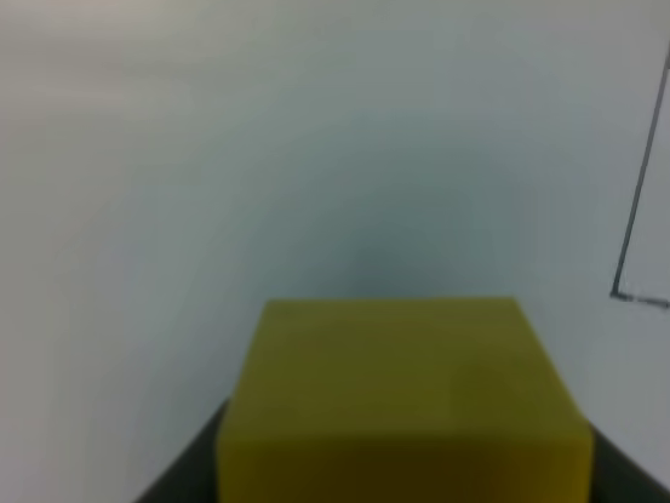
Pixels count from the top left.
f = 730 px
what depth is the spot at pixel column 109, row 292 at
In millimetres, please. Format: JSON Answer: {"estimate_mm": 257}
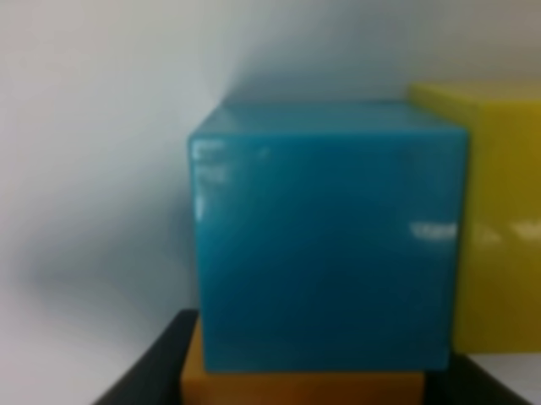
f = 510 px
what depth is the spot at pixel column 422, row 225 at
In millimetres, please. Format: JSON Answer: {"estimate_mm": 78}
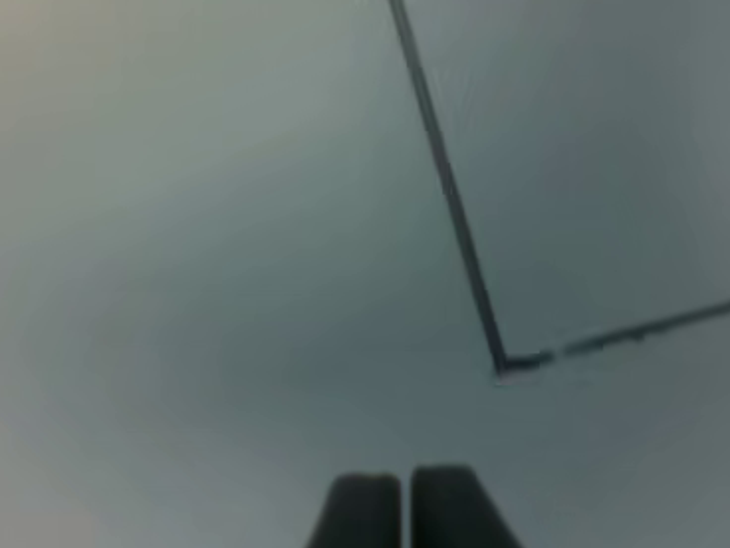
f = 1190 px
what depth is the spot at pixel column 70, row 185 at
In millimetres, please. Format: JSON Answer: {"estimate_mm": 188}
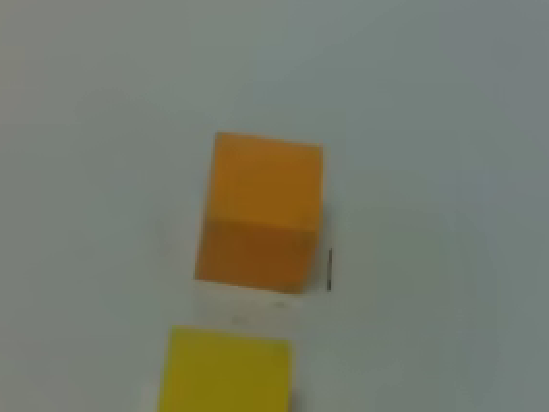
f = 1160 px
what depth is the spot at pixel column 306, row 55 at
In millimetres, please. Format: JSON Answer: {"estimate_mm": 519}
